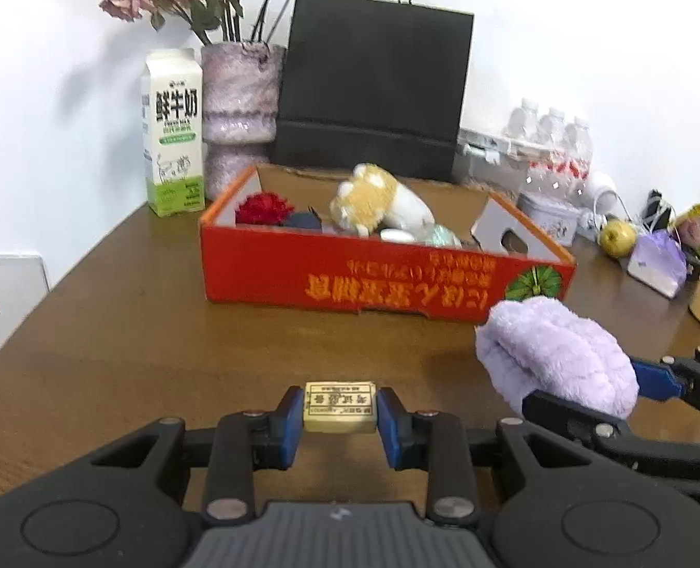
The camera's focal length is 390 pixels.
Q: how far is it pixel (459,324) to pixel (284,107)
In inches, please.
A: Around 14.7 inches.
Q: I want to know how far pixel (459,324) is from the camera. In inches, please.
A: 13.0 inches.
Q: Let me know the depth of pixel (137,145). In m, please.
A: I'd estimate 0.587 meters.
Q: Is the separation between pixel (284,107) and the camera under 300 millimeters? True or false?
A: false
